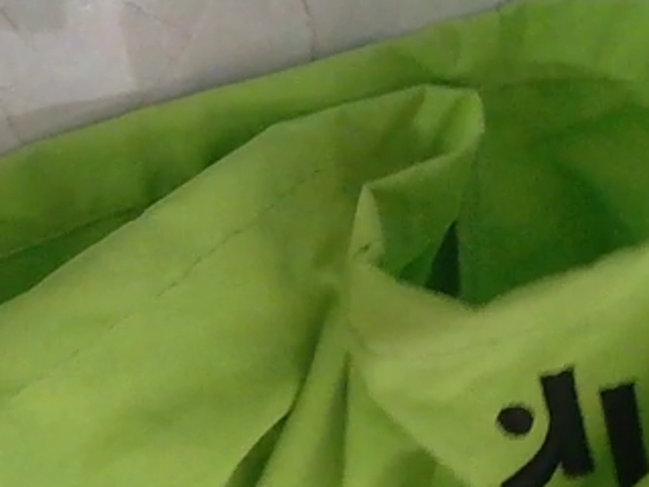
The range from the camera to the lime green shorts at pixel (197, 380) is 0.159 meters.
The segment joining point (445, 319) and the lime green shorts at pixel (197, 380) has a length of 0.064 meters.
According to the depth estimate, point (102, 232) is 0.139 meters from the camera.
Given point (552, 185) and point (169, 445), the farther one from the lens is point (552, 185).
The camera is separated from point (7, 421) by 0.126 meters.
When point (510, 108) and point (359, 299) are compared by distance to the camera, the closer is point (359, 299).
